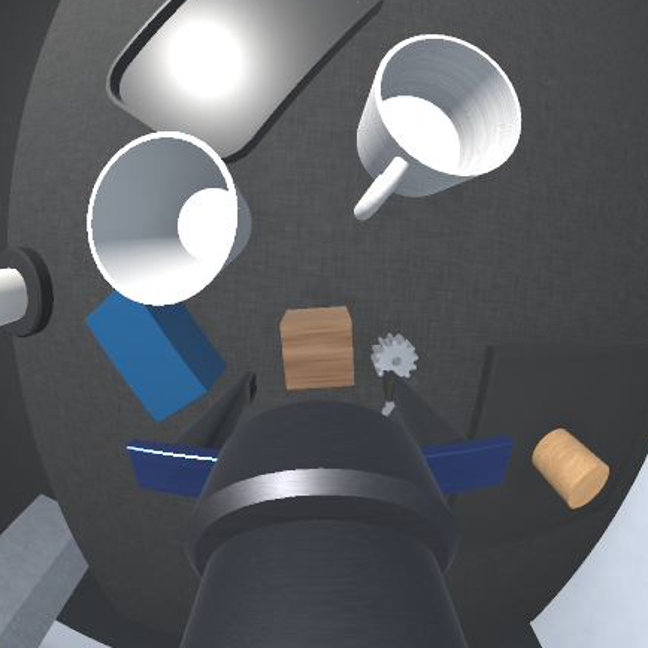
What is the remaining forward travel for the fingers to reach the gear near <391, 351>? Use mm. Approx. 64 mm
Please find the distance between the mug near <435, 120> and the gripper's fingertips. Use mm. Approx. 208 mm
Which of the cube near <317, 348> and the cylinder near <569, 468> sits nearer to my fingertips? The cube
